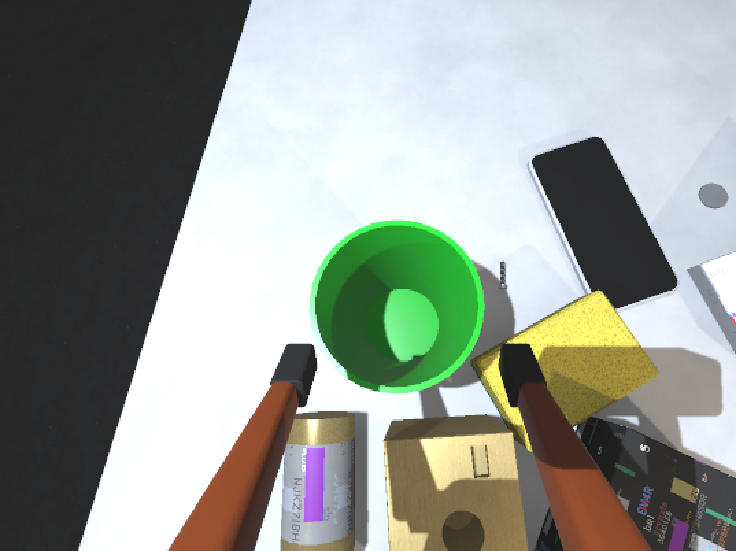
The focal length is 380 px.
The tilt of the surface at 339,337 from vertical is 7°.
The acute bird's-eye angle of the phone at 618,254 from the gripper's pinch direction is 72°.
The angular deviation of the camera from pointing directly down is 15°.
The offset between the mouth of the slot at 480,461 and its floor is 6 millimeters.
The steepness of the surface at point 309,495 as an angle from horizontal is 2°.
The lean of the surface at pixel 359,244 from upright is 7°.
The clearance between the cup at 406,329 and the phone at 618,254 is 111 millimeters.
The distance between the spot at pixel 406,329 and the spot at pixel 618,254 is 176 millimeters.
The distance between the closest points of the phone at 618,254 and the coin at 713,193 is 53 millimeters.
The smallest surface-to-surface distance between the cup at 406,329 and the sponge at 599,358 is 24 millimeters.
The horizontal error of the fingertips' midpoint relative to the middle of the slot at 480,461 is 65 millimeters.
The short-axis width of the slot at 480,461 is 8 millimeters.
